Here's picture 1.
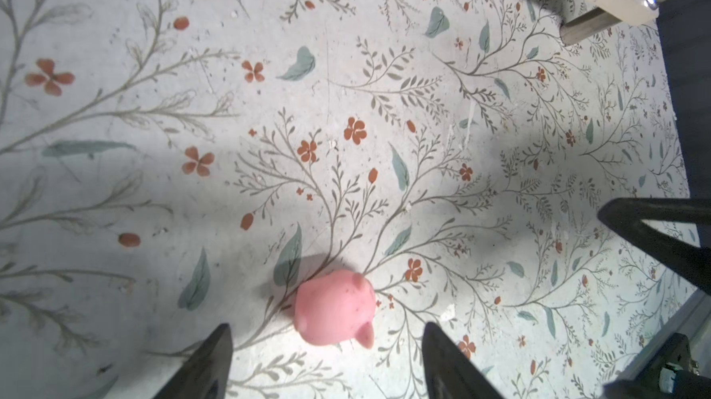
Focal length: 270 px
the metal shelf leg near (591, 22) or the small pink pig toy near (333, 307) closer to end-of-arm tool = the small pink pig toy
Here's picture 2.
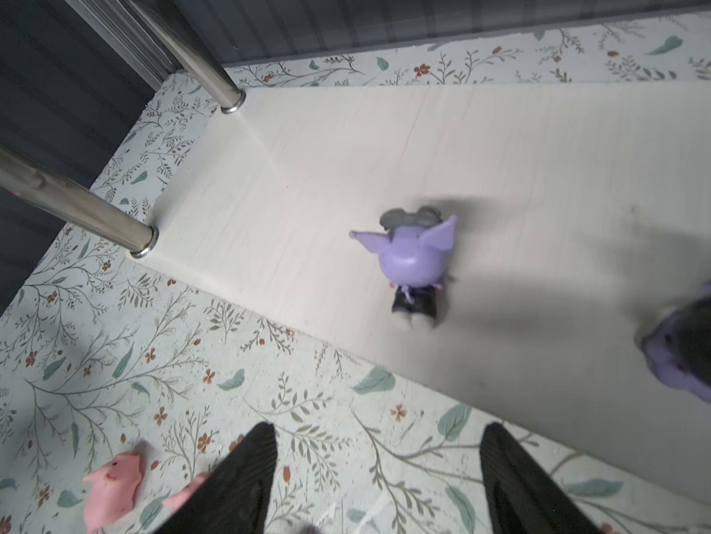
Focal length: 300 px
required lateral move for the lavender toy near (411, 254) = right
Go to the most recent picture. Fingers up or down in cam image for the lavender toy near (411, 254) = up
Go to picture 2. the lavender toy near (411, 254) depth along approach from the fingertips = 7 centimeters
